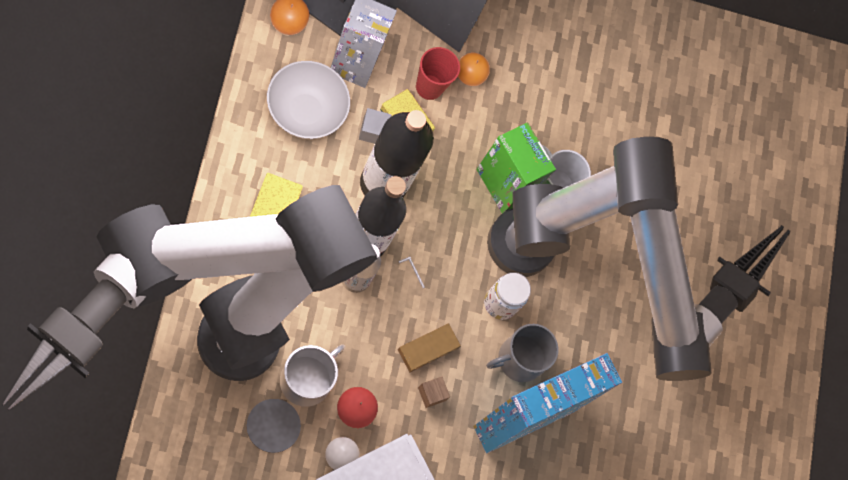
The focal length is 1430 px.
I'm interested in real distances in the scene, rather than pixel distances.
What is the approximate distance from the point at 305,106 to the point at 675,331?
2.529 ft

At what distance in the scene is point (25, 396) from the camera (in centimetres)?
201.8

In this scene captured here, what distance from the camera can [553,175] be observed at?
263.4cm

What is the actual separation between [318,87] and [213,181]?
261mm

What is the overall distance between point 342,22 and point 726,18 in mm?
768

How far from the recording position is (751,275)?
98.54 inches

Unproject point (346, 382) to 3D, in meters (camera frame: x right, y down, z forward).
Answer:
(-0.133, 0.244, 2.447)

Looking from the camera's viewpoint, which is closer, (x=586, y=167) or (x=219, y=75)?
(x=586, y=167)

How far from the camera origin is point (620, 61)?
2.736 meters

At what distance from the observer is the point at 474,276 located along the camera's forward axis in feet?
8.364

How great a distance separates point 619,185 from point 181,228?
680 millimetres

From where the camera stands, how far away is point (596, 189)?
7.517 ft

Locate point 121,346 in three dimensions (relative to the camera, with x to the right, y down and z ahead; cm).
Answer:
(-67.6, 23.8, 318.9)

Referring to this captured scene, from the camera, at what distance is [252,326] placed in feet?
7.294

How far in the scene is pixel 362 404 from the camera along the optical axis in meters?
2.376

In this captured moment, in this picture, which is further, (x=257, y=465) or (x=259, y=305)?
(x=257, y=465)

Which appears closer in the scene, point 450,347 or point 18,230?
point 450,347
